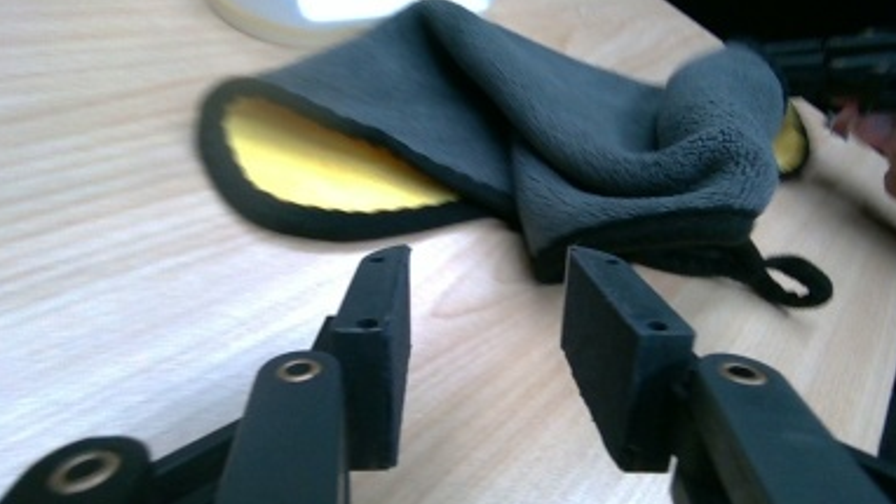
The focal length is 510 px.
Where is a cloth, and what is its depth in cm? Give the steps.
Location: (620, 165)
Endpoints: (210, 96), (776, 185)
Size in the image = √((776 − 210)² + (185 − 96)²) = 573 px
Real size ≈ 20.1 cm
Distance from the camera = focal length × real size ÷ size in the image = 510 × 20.1 ÷ 573 = 17.9 cm
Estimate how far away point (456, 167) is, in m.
0.196
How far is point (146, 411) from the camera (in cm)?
11.7
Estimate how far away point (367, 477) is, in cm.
12.6
